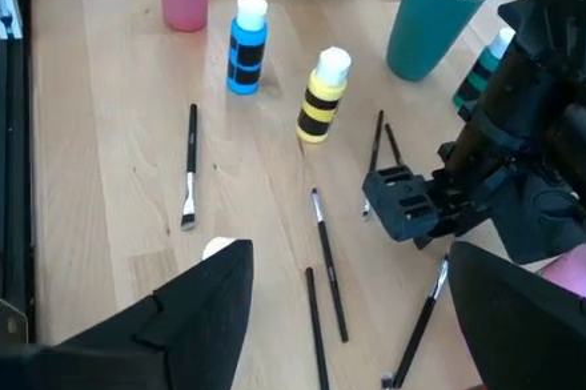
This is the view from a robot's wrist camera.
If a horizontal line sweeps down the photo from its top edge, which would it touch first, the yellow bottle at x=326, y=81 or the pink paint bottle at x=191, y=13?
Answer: The pink paint bottle.
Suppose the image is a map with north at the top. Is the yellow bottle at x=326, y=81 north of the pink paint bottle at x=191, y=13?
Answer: No.
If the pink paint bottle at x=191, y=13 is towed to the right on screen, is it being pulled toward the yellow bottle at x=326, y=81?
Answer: Yes.
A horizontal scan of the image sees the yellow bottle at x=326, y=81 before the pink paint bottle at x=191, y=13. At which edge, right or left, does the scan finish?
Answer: Left.
